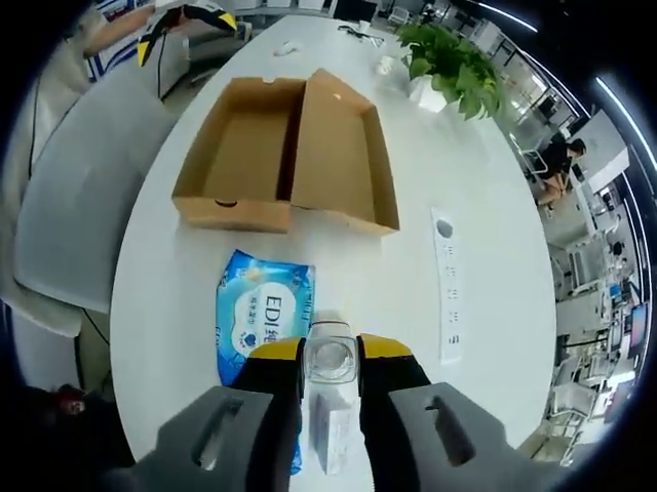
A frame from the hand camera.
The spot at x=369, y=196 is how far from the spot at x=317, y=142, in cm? About 12 centimetres.
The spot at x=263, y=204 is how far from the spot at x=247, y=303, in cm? About 12 centimetres.
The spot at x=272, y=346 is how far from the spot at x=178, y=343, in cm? About 25 centimetres.
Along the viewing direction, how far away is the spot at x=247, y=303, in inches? About 9 inches.
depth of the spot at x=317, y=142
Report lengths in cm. About 30 centimetres.
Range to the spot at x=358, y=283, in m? About 0.31 metres.
